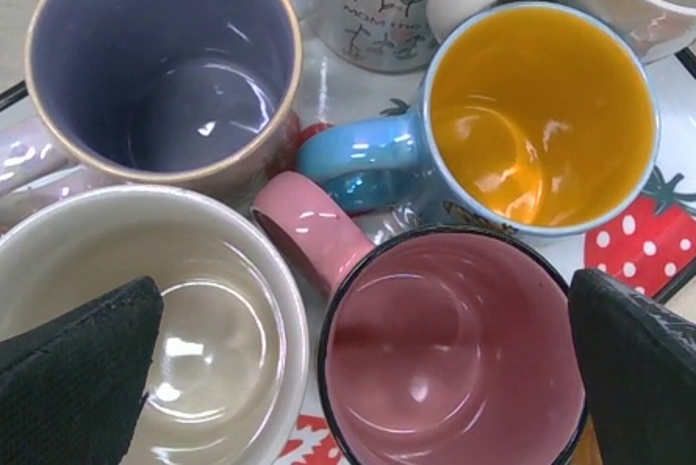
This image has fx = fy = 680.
In pixel coordinates with the origin at the top-left and y increasing downward, which has the larger y value: the pink cup @ <446, 367> or the purple-lined cup @ <166, 35>? the pink cup
Sweeping your eyes across from the right edge, would the purple-lined cup @ <166, 35> be seen before or after the midpoint? after
From the viewpoint of someone looking back toward the camera, is the purple-lined cup @ <166, 35> on their left or right? right
If the image is read out row by row starting from the top, is the pink cup @ <446, 367> reached before the purple-lined cup @ <166, 35>? no
